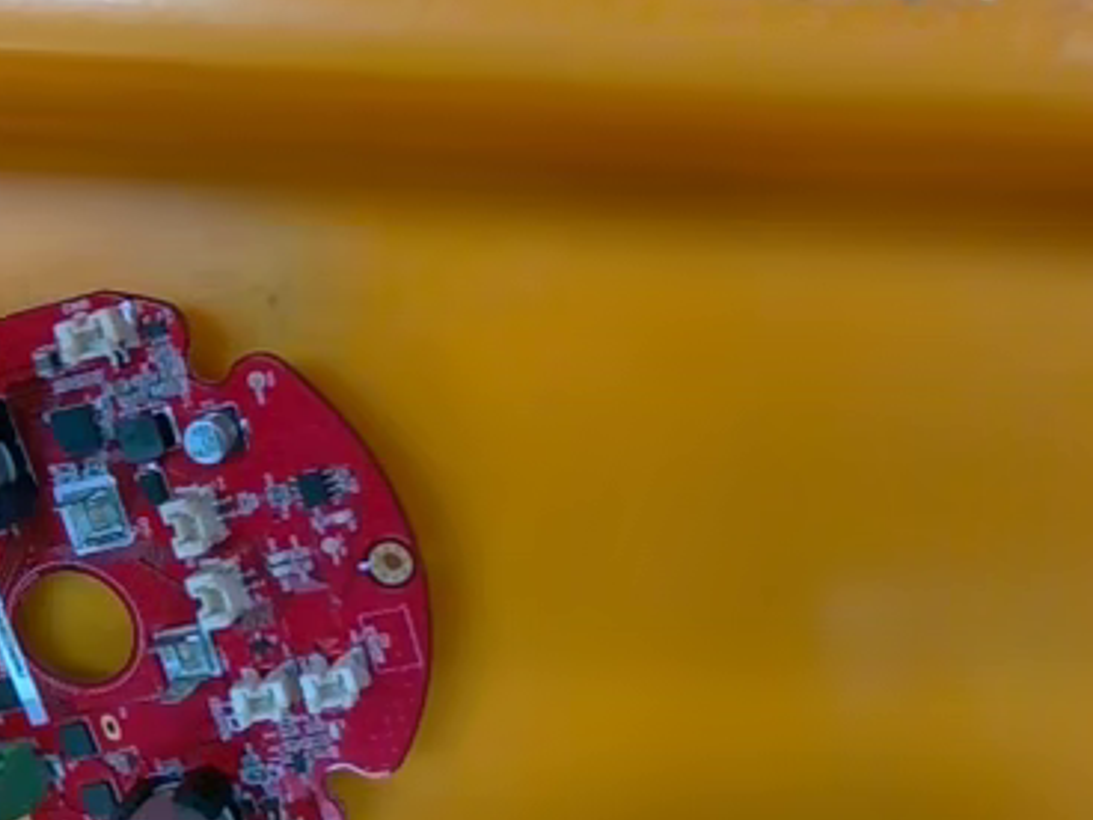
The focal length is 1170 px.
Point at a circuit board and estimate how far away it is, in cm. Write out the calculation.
Pixel: (277, 610)
Edges: (127, 297), (135, 800)
Apparent size = √((135 - 127)² + (800 - 297)²) = 503 px
Real size ≈ 7.6 cm
Depth = focal length × real size / apparent size = 1170 × 7.6 / 503 = 17.7 cm
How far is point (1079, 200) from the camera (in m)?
0.169
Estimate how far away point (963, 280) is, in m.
0.173
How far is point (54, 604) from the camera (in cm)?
17.5
